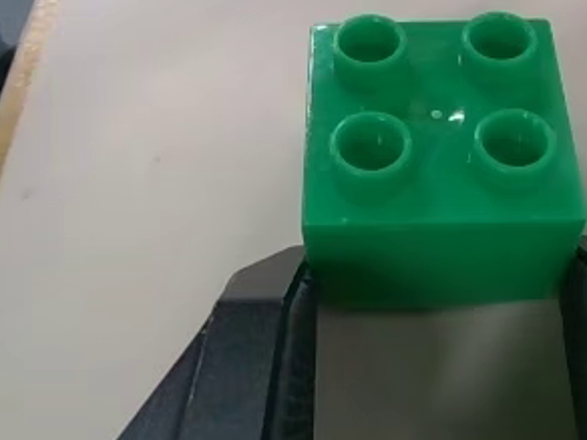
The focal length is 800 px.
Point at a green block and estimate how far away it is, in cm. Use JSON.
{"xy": [443, 193], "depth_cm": 8.4}
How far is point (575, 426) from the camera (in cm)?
9.2
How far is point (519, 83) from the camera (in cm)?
9.2
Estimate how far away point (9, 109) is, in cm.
12.2
